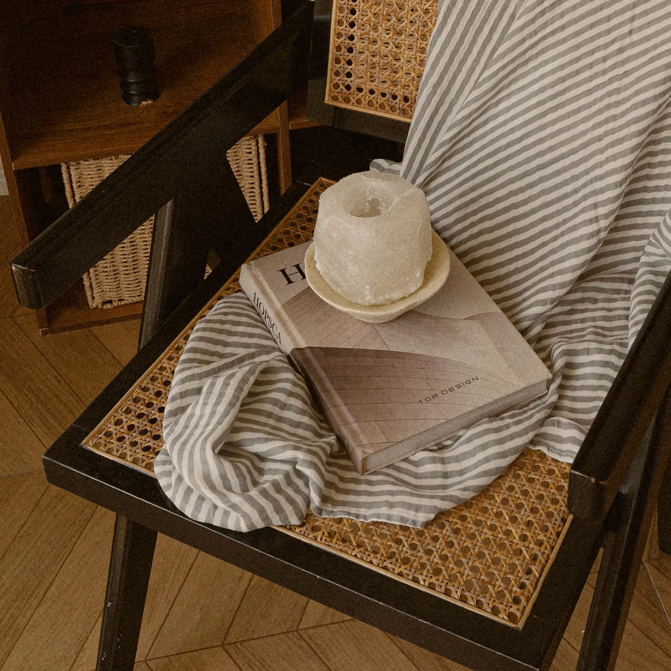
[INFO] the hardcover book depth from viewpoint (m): 1.12
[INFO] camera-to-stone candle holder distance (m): 1.07
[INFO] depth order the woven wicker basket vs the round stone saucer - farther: woven wicker basket
